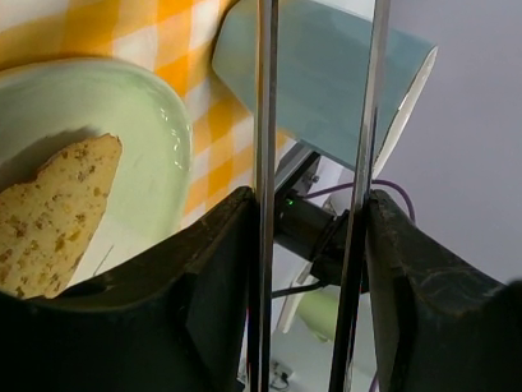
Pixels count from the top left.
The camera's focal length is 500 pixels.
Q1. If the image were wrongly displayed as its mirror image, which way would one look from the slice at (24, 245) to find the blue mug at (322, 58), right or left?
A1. left

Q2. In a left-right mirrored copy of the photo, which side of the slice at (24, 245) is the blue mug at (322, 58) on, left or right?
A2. left

